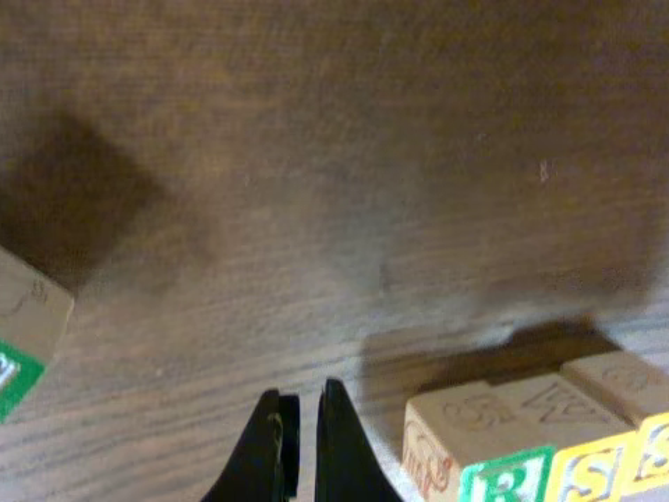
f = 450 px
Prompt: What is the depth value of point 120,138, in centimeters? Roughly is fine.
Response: 10

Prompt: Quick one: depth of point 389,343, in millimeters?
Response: 139

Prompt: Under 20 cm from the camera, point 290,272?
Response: Yep

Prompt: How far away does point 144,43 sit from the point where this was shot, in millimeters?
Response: 94

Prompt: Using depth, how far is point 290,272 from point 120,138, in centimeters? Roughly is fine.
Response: 5

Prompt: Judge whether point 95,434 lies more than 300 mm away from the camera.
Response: Nope

